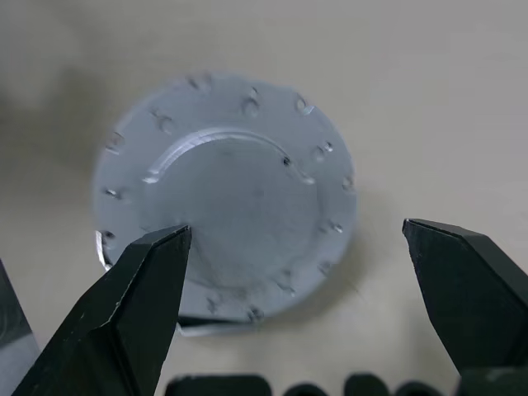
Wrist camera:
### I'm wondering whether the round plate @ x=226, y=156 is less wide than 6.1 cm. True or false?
false

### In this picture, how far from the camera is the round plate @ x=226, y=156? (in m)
0.107

